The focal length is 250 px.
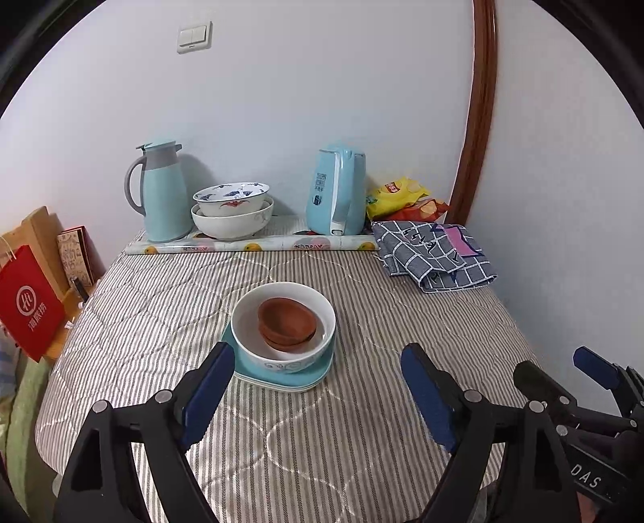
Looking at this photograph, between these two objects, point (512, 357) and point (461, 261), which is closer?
point (512, 357)

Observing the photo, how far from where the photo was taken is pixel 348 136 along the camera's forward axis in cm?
56.8

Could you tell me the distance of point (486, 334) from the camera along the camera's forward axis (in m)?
0.37

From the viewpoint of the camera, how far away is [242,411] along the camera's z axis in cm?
25.4

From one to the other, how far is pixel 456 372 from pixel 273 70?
732 millimetres

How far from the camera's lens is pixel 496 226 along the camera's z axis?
0.57 metres

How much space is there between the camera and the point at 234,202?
460 millimetres

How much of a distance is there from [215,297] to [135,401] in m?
0.22

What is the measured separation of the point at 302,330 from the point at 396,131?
23.31 inches

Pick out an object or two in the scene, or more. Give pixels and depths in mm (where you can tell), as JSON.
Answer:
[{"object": "pale blue electric kettle", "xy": [338, 189], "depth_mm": 451}, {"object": "grey handle", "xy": [127, 182], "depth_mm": 397}, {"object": "larger plain white bowl", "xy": [232, 223], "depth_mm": 466}, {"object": "rolled patterned mat", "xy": [250, 243], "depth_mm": 499}, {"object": "folded grey checked cloth", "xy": [435, 258]}, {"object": "red paper bag", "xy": [28, 302]}]

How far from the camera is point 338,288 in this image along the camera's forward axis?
0.44 metres

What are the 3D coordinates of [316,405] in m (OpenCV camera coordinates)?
(-0.003, 0.152, 0.271)

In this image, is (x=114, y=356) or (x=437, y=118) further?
(x=437, y=118)

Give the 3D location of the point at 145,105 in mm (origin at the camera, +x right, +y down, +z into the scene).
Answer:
(-455, -460, 408)

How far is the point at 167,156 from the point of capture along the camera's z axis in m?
0.43

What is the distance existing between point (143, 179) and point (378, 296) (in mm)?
570

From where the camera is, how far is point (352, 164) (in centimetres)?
43.5

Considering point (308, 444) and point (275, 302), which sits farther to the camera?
point (275, 302)
